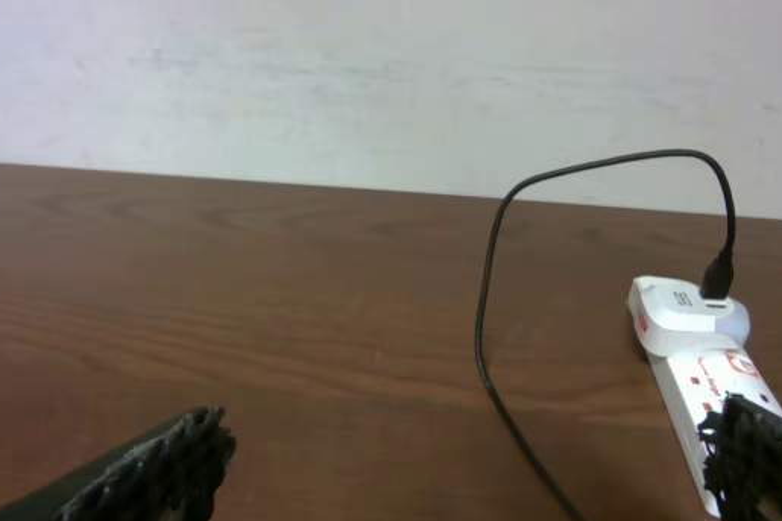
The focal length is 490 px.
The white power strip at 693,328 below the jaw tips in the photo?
No.
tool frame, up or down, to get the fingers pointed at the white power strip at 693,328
Down.
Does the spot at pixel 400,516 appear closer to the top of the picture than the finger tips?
No.
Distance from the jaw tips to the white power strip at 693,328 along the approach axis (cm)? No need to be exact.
21 cm.
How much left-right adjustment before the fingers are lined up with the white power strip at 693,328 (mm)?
153 mm right.
